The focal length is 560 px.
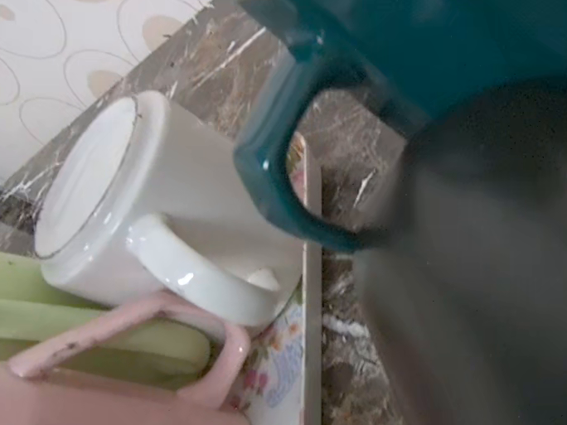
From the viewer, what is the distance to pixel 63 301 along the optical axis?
0.27 m

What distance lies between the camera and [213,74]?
1.517ft

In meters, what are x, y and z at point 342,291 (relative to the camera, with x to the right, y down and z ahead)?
(0.027, 0.032, 0.241)

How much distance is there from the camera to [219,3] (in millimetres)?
520

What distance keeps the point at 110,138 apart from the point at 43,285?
6.7 cm

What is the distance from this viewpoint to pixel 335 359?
0.742 ft

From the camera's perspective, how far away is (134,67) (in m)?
0.63

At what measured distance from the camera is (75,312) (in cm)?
25.1

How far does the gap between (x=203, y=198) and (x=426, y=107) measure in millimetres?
134

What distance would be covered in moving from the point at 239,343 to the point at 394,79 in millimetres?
155

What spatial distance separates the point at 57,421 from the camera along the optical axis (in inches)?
7.91

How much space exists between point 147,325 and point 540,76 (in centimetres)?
18.9

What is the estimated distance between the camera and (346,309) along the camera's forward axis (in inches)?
9.21

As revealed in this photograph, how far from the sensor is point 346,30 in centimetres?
11.2

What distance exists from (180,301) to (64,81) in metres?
0.56

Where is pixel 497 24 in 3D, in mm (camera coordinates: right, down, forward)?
(43, -36, 108)

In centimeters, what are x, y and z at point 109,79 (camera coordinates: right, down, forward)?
(-17.3, -13.2, 71.0)
